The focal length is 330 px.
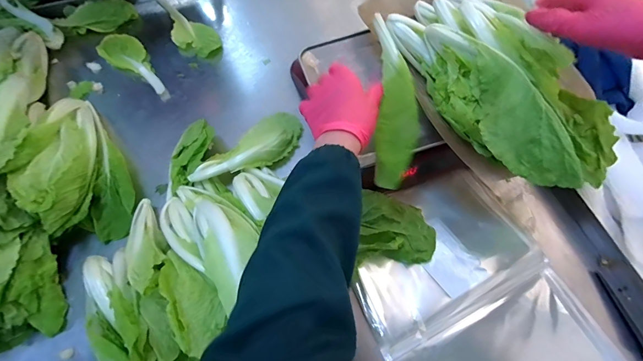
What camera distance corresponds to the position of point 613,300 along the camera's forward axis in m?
0.485

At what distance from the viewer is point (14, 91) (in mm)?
559

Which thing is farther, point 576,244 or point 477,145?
point 576,244

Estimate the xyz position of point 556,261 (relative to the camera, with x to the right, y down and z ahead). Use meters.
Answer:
(0.358, 0.124, 0.503)

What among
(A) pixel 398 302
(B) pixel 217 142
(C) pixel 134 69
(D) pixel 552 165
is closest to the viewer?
(D) pixel 552 165

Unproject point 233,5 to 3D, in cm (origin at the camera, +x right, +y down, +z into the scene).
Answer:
(-21.6, -43.1, 81.3)

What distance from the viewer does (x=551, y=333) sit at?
1.484 ft

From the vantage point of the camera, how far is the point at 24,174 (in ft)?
1.627

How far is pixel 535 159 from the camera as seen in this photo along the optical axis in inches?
14.89

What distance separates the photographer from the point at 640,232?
1.686 ft

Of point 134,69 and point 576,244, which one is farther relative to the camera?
point 134,69

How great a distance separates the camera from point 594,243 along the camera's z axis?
0.504 m

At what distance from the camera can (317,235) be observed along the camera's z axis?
28.7 centimetres

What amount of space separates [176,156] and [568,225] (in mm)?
660

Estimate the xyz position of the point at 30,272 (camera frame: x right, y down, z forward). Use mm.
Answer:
(-427, 135, 485)

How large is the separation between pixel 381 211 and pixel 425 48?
0.247m

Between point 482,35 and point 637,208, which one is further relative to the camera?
point 637,208

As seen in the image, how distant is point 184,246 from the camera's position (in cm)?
48.3

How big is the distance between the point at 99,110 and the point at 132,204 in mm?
260

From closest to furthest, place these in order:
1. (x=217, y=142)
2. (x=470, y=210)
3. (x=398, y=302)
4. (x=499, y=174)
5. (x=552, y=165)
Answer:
1. (x=552, y=165)
2. (x=499, y=174)
3. (x=398, y=302)
4. (x=470, y=210)
5. (x=217, y=142)

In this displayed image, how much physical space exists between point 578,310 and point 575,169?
240mm

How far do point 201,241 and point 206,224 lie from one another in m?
0.028

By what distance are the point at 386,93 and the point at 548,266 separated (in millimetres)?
345
